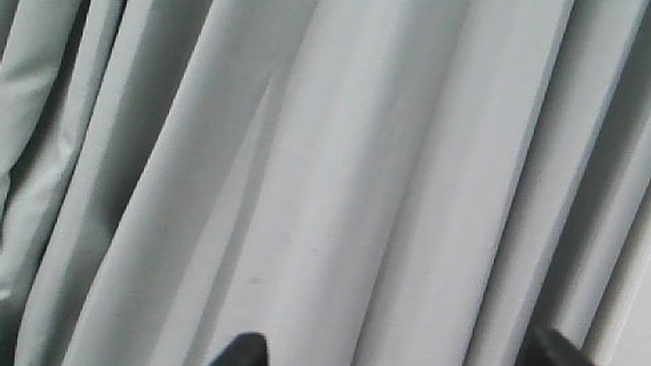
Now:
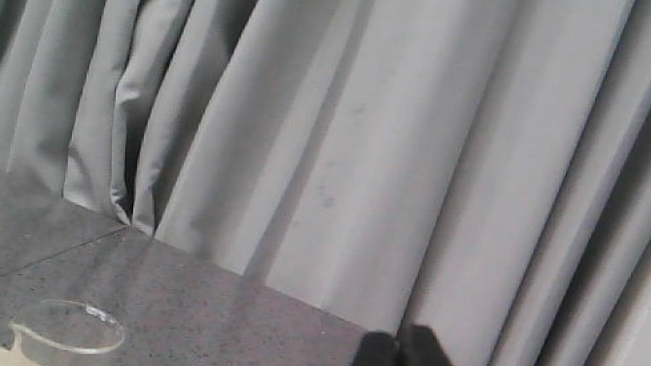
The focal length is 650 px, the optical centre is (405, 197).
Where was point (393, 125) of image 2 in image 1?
[290, 300]
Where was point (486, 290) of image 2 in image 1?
out of view
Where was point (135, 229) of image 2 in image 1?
out of view
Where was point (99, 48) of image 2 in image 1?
out of view
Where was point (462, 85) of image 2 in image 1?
[359, 255]
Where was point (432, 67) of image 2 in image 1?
[325, 240]
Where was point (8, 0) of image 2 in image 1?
out of view
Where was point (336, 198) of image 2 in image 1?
out of view
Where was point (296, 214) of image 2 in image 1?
out of view
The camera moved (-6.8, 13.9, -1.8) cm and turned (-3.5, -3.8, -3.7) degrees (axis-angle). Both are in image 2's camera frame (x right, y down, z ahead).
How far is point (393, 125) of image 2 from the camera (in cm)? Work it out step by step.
Match in image 1: (290, 300)
Lens distortion: small
Without the rotation = (290, 300) rotated by (3.5, 3.8, 3.7) degrees = (330, 253)
Disparity in y = 253 - 125 = 128 px
Pixels from centre = 253 - 197 = 56 px
Depth = (focal length * move down - pixels from centre * move ahead) / disparity = (650 * 13.9 - 56 * (-1.8)) / 128 = (9035 - (-100.8)) / 128 = 9135.8 / 128 = 71.4 cm
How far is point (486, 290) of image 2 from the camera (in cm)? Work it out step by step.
Match in image 1: out of view, so can't triangulate
Depth: about 73.9 cm
